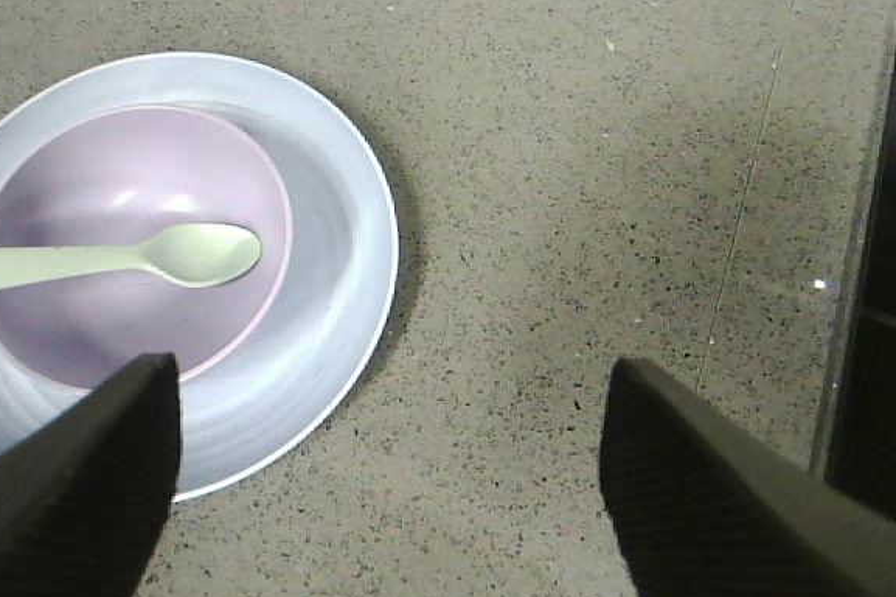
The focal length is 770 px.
Operator: Without moving the gripper, would the spoon at column 197, row 255 need to be moved left to get in line with it? Reply YES or NO.
Robot: NO.
Operator: the spot where the bowl at column 131, row 173 is: what camera-relative move (left/right, up/down, forward/back) gets the spoon at column 197, row 255 there?
Robot: 3.6 cm to the left, 3.9 cm up, 1.4 cm forward.
